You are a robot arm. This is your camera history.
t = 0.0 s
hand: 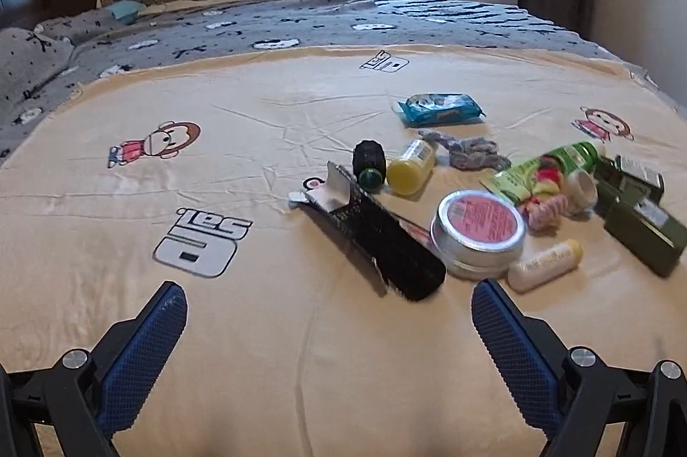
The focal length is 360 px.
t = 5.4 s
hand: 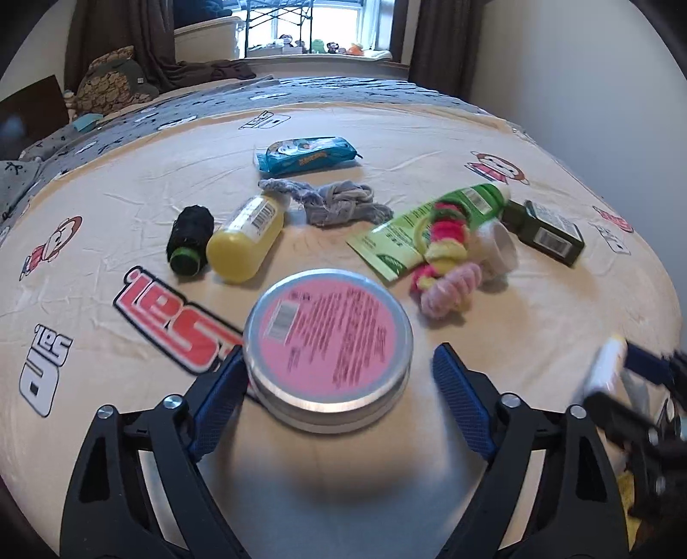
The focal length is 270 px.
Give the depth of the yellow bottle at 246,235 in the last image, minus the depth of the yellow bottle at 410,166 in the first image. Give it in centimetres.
-15 cm

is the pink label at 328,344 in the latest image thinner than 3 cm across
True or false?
false

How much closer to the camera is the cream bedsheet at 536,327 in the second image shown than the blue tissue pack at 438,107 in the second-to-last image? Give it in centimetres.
25 cm

